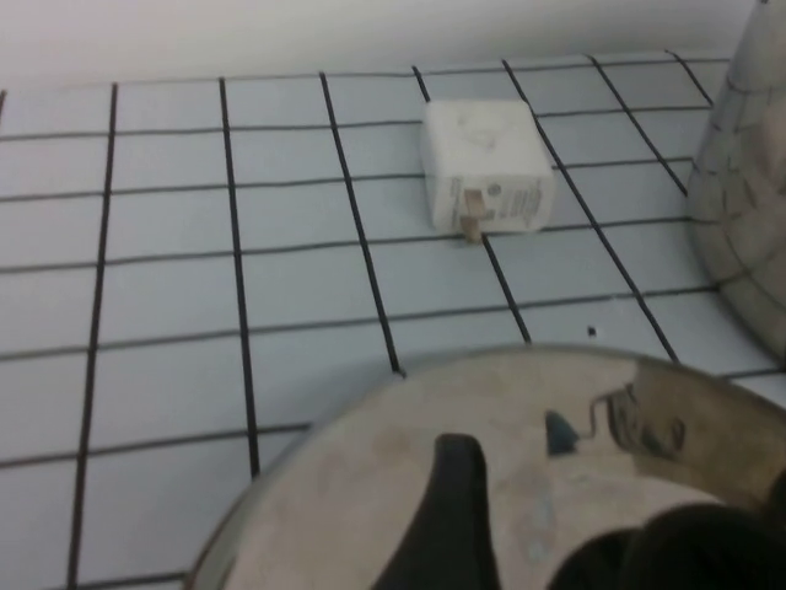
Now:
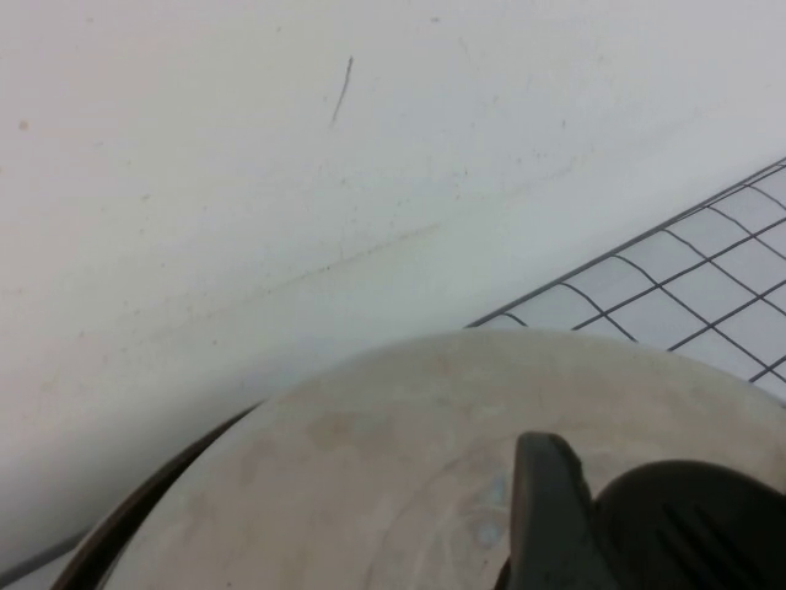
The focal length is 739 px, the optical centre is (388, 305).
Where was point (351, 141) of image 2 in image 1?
out of view
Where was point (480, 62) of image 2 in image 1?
out of view
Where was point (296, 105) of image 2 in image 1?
out of view
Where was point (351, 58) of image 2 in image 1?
out of view
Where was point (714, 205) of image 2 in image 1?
out of view
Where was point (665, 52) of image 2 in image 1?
out of view
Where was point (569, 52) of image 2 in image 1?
out of view
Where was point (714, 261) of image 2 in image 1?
out of view
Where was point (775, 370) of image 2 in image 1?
out of view
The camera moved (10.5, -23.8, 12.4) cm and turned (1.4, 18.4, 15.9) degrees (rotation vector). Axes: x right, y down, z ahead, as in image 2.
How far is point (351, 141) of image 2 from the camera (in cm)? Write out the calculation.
Same point in image 1: out of view, so can't triangulate
Estimated depth: about 33.7 cm
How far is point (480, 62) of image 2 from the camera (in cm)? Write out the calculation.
Same point in image 1: out of view, so can't triangulate
Estimated depth: about 36.0 cm
